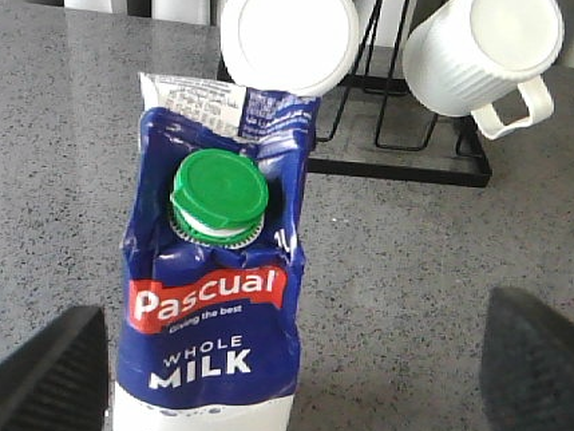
Query: What does the cup at (491, 40) measure across? Answer in centimeters.
Result: approximately 11.1 cm
